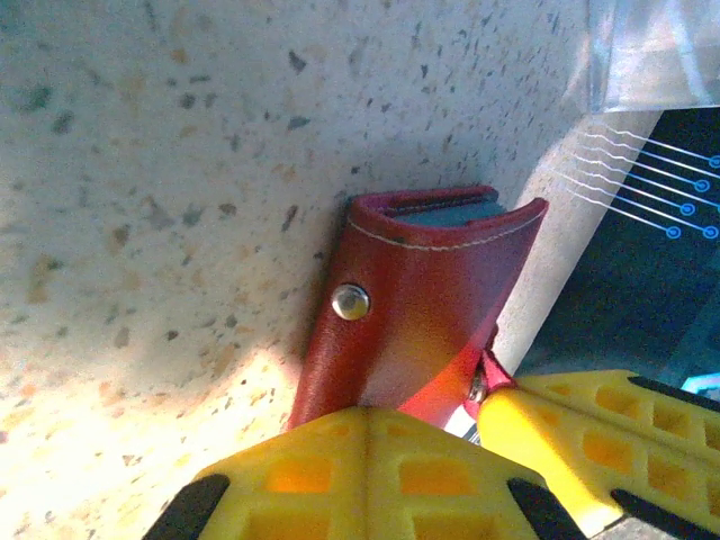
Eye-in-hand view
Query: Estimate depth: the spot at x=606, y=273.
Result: Around 660 millimetres.
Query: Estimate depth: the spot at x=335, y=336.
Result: Around 78 millimetres.
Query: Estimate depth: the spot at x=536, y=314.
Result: Around 484 millimetres.
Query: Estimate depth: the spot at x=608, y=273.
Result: Around 659 millimetres.
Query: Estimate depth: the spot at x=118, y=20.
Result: Around 36 millimetres.
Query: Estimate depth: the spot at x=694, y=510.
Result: Around 87 millimetres.
